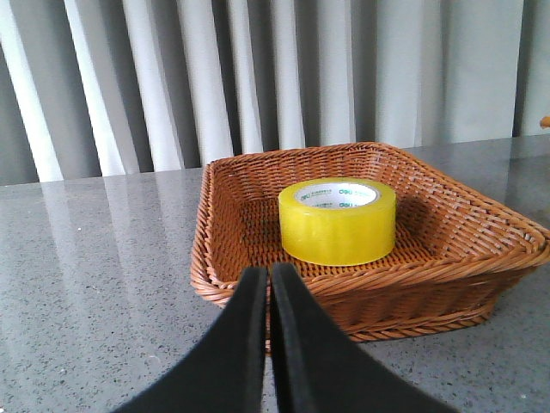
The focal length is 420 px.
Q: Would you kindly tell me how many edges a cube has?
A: Twelve edges
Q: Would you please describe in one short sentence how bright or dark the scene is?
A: The scene is well lit and easy to see.
Q: distance from camera to the spot at pixel 210,111?
A: 28.8 inches
Q: Is the separation between the brown basket at 214,249 and the camera under 20 inches? (yes/no)
A: yes
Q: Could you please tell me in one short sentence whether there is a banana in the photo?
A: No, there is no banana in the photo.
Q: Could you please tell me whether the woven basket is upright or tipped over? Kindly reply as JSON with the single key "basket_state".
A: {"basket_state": "upright"}
Q: Find the distance between the spot at pixel 160,136 and the camera.
A: 29.0 inches
